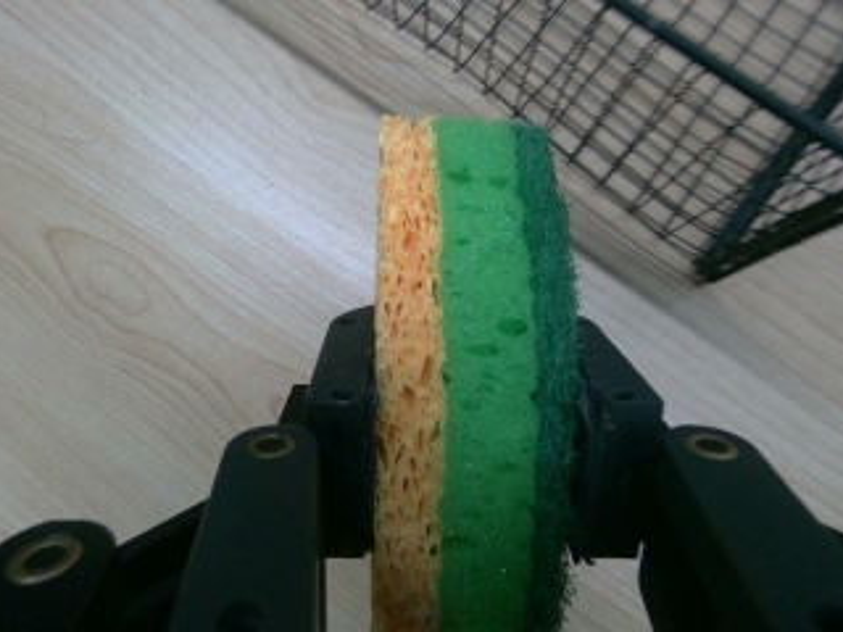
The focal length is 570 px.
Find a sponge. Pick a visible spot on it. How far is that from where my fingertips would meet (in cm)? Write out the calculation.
Where the fingertips would meet: at (455, 348), depth ≈ 11.2 cm
Sponge: at (475, 267), depth ≈ 7.3 cm
Ahead = object depth - fingertip depth = 7.3 - 11.2 = -3.9 cm
Right of the fingertips ≈ 0.0 cm
Down from the fingertips ≈ -1.3 cm
Distance = √(ahead² + right² + down²) = √((-3.9)² + 0.0² + (-1.3)²) = 4.1 cm
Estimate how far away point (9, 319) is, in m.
0.19
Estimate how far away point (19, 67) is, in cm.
20.9
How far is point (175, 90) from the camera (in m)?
0.21
